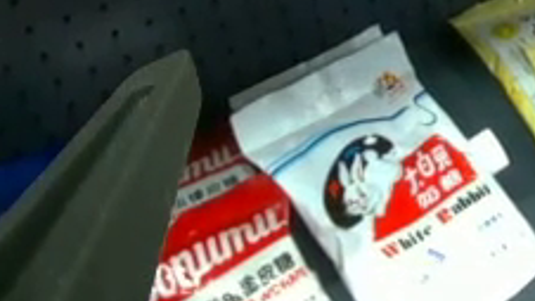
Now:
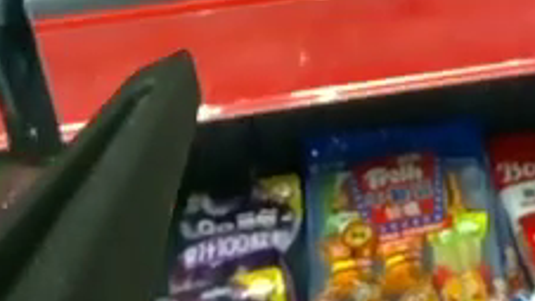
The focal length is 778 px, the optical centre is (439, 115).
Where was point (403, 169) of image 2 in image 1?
out of view
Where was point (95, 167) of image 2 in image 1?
on the gripper
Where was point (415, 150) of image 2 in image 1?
out of view
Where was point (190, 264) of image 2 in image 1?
out of view
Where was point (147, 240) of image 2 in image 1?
on the gripper
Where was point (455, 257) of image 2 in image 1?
out of view
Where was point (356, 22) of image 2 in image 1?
out of view
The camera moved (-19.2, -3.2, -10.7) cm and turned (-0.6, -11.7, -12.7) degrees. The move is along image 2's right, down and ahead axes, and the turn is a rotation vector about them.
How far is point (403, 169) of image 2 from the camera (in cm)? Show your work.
Same point in image 1: out of view, so can't triangulate
Depth: about 65.9 cm
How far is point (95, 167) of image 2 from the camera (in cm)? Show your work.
Same point in image 1: it moves with the camera, so can't triangulate
Depth: about 9.7 cm
